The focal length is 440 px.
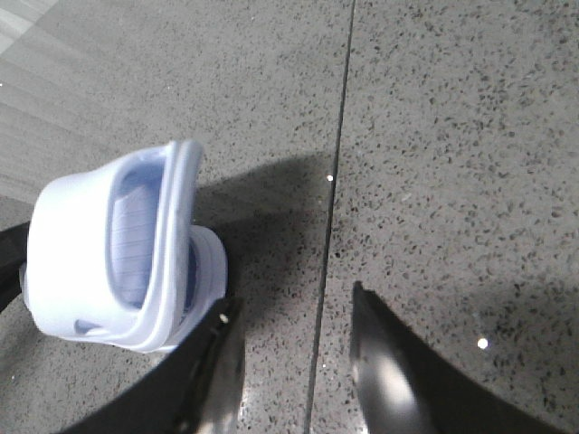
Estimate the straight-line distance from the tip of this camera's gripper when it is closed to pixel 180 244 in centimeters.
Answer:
9.3

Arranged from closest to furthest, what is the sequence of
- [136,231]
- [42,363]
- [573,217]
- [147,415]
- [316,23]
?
1. [147,415]
2. [573,217]
3. [136,231]
4. [316,23]
5. [42,363]

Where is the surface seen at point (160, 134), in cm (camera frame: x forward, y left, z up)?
(38.7, 10.9, 6.3)

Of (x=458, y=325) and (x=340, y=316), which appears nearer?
(x=458, y=325)

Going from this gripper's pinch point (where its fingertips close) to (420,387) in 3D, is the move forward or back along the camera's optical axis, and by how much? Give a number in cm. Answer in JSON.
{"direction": "back", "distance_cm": 4.5}

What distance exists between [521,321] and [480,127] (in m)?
0.085

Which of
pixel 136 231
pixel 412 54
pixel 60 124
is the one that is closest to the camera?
pixel 136 231

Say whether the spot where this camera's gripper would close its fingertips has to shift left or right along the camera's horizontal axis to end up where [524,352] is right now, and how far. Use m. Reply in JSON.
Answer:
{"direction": "right", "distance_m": 0.082}

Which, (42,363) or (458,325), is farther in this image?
(42,363)

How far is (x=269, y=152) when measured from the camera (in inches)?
11.25

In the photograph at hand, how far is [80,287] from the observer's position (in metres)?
0.211

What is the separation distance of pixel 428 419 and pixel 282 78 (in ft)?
0.875

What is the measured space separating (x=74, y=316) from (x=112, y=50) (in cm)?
40.1

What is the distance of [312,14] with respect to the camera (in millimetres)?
303

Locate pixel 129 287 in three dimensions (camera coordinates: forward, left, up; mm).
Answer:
(205, 72, -37)

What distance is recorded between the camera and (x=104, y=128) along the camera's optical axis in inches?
18.45

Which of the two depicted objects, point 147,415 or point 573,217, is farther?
point 573,217

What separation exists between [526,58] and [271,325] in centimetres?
17.6

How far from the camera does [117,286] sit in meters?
0.204

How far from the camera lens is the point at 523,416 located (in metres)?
0.063

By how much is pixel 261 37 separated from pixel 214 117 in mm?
69

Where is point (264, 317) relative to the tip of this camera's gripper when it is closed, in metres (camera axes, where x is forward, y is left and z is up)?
(0.127, 0.015, -0.029)

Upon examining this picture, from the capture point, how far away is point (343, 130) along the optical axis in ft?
0.823

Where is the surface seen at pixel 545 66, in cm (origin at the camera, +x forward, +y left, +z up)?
(18.9, -10.9, 5.9)

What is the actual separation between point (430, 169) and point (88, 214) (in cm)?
16.0

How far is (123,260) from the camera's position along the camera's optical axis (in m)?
0.208

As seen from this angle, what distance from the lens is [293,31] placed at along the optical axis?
12.24 inches
